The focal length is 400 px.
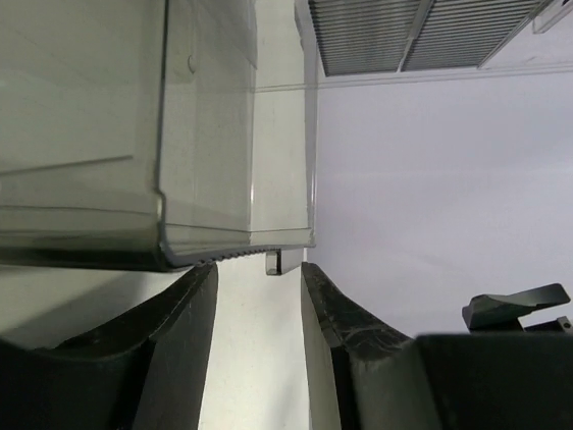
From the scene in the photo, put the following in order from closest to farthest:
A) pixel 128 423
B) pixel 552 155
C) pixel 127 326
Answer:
pixel 128 423
pixel 127 326
pixel 552 155

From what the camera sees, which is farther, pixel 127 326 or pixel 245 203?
pixel 245 203

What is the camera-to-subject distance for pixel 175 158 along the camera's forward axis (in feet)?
0.57

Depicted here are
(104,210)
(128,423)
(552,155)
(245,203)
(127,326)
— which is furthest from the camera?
(552,155)

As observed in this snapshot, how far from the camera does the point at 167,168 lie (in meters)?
0.17

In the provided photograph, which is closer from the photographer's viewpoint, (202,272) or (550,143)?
(202,272)

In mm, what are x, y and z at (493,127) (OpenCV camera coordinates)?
(360, -151, 707)

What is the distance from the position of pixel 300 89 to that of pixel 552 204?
595 millimetres

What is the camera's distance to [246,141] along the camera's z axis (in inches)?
11.22

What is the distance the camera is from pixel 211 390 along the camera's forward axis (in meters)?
0.21

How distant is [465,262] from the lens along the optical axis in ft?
2.30

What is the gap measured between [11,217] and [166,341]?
0.153 ft

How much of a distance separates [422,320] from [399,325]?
0.136ft

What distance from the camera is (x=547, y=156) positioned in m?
0.69

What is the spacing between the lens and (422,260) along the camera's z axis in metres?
0.71

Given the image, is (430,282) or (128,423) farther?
(430,282)

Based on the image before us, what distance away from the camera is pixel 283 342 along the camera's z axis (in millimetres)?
433

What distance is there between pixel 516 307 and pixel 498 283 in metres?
0.33

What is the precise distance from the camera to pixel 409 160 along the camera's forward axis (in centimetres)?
72.3

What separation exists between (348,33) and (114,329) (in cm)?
18.7

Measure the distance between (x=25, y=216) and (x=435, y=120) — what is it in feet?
2.39

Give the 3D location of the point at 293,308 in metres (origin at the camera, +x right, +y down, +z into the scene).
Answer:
(0.008, 0.116, 0.496)

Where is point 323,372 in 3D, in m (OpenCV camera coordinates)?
(0.007, 0.029, 0.074)
